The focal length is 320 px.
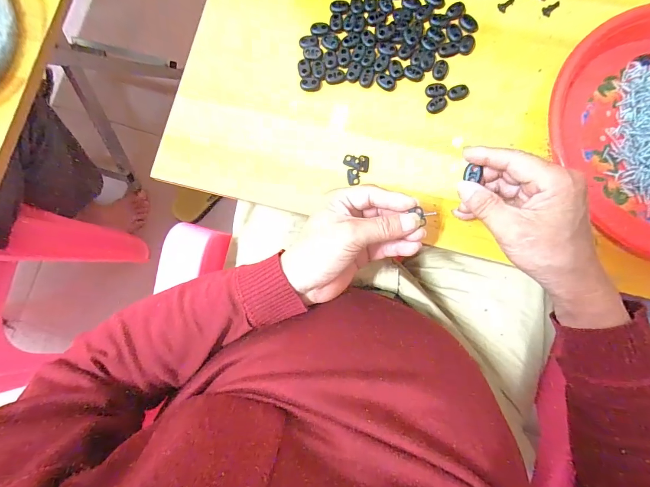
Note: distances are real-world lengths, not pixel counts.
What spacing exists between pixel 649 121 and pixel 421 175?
8.55 inches

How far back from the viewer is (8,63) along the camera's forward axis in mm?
387

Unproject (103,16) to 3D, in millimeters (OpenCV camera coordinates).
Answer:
(-667, -685, 968)

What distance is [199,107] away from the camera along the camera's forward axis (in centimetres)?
34.6

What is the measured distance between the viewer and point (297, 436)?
8.21 inches

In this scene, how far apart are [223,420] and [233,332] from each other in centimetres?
8.2

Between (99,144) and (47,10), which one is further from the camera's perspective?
(99,144)

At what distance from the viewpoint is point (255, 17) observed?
0.456m

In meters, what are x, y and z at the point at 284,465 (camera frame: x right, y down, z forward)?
(-0.024, 0.133, 0.192)

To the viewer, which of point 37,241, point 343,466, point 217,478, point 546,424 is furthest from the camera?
point 37,241

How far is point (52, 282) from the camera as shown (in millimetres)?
948

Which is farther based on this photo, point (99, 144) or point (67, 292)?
point (67, 292)

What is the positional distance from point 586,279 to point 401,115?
0.760 feet

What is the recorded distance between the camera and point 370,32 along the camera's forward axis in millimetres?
356

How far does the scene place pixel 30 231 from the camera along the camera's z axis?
0.599 meters

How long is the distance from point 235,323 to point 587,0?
1.631 ft

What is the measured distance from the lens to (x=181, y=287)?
30.7 cm

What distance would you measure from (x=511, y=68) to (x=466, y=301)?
10.22 inches

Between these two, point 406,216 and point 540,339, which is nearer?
point 406,216

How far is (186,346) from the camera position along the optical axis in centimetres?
28.2

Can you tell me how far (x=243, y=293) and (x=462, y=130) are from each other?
276mm

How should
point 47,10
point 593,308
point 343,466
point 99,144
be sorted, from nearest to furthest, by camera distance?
point 343,466
point 593,308
point 47,10
point 99,144

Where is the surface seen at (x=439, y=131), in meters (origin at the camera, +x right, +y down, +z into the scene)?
(0.123, -0.121, 0.347)
